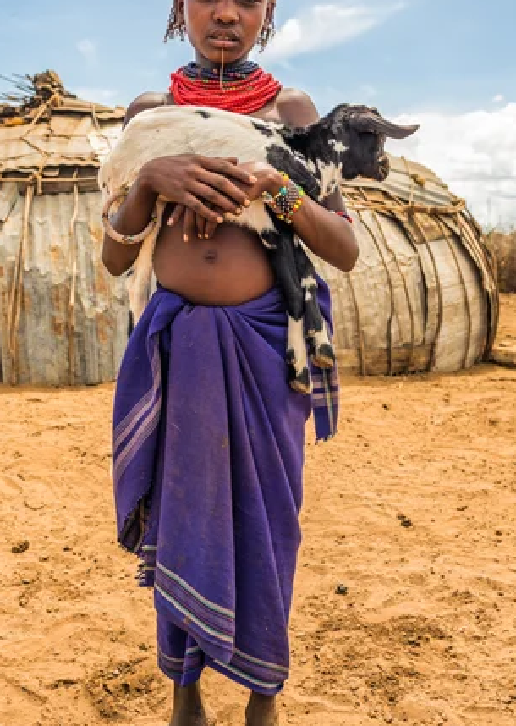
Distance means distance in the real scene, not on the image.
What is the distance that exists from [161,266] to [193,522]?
57cm

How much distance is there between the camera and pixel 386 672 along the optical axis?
229 cm

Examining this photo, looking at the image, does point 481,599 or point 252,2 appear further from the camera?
point 481,599

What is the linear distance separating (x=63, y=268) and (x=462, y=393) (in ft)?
10.5

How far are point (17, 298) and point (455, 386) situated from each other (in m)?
3.49

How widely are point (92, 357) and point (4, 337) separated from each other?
66 centimetres

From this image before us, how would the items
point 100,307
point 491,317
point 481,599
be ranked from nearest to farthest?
point 481,599 → point 100,307 → point 491,317

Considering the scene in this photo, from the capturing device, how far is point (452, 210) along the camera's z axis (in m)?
6.65

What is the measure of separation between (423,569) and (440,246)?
13.1 feet

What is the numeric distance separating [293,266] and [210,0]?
2.05 ft

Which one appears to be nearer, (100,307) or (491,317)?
(100,307)

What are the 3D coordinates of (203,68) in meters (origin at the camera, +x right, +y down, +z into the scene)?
(-0.13, -0.69, 1.73)

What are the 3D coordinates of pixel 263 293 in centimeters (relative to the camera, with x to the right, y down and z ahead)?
(1, -15, 165)

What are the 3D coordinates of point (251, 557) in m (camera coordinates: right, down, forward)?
(-0.02, 0.43, 1.63)

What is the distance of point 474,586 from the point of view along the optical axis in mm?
2840

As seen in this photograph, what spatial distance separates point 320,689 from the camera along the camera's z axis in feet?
7.26

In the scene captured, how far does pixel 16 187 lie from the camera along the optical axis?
18.7 feet

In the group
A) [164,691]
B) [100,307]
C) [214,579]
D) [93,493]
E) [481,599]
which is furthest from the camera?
[100,307]

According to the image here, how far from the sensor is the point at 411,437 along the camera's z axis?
4691 millimetres

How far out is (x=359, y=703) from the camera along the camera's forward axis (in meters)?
2.15

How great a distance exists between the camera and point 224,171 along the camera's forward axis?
1.45m

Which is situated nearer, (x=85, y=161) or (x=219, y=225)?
(x=219, y=225)

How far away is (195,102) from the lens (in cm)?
171
